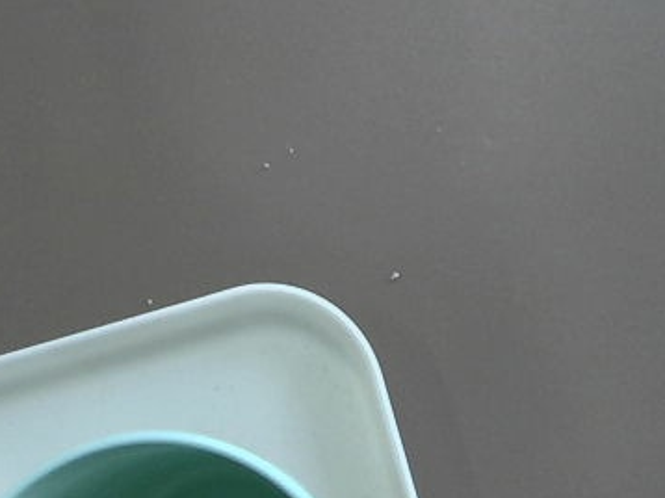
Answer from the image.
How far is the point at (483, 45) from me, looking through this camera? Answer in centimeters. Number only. 26.9
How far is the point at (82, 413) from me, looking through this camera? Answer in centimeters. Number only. 26.2
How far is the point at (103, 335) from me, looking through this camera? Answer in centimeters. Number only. 26.2
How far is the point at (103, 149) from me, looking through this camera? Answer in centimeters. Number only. 27.6
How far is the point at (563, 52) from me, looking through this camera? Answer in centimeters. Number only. 26.7
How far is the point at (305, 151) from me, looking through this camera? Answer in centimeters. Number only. 26.9
